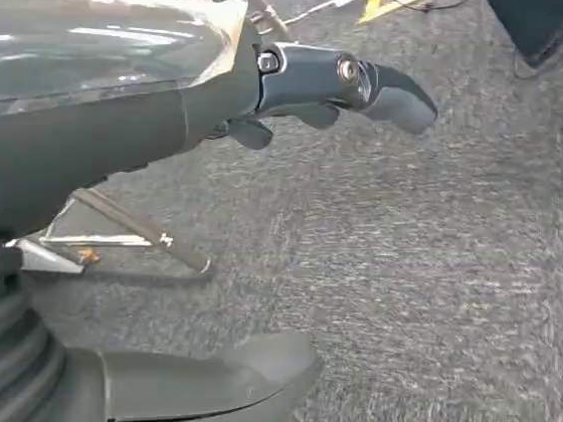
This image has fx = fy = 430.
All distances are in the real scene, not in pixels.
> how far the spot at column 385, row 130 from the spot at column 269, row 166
Around 27.3 centimetres, point to point.
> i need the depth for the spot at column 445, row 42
Close to 83.7 centimetres.
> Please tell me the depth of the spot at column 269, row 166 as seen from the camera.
The spot at column 269, row 166 sits about 96.2 centimetres away.
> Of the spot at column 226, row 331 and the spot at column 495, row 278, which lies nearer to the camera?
The closer one is the spot at column 495, row 278.
